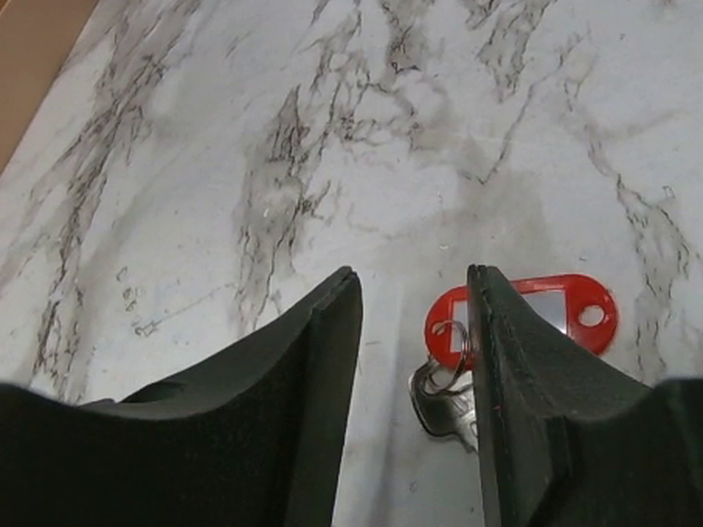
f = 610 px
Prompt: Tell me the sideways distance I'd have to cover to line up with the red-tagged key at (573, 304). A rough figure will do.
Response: Right 4 centimeters

